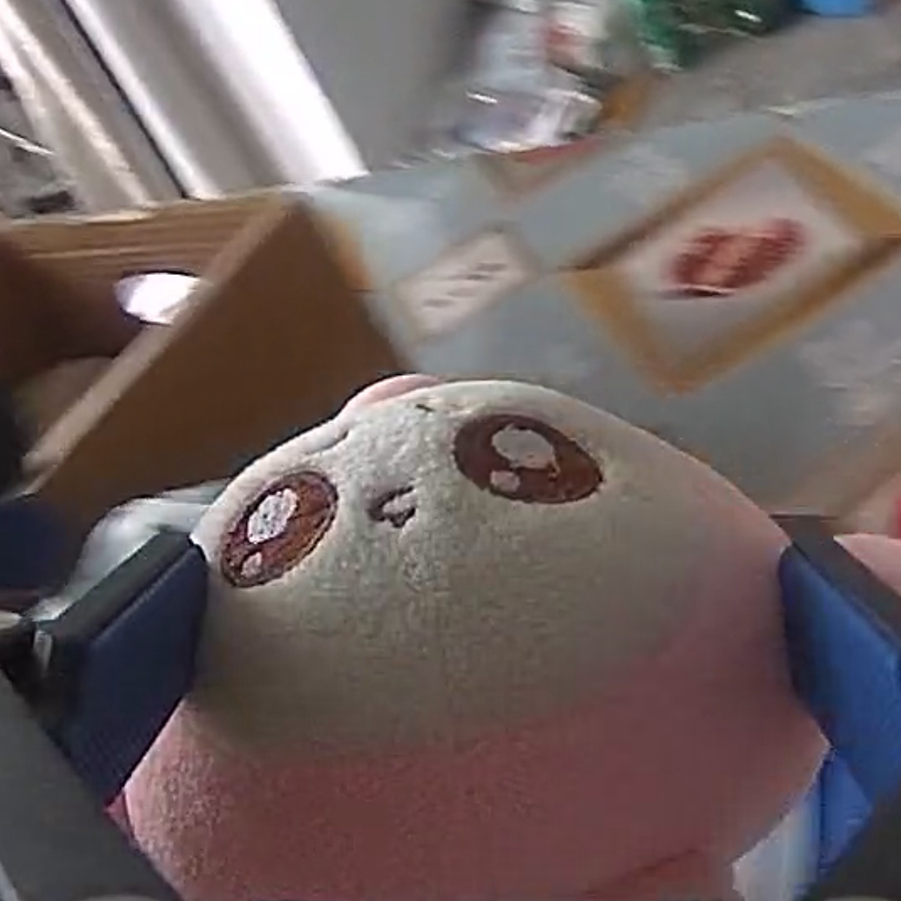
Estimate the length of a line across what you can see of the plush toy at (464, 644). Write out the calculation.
Physical size: about 5.9 cm
Edge pixels: (197, 657), (786, 629)
Size in pixels = sqrt((786 - 197)^2 + (657 - 629)^2) = 590 px
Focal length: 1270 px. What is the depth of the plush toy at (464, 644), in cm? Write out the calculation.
Distance from the camera = focal length * physical size / size in pixels = 1270 * 5.9 / 590 = 12.7 cm
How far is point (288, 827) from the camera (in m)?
0.113
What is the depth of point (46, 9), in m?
1.687
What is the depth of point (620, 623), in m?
0.119
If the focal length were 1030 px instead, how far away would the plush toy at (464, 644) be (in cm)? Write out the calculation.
Distance from the camera = focal length * physical size / size in pixels = 1030 * 5.9 / 590 = 10.3 cm
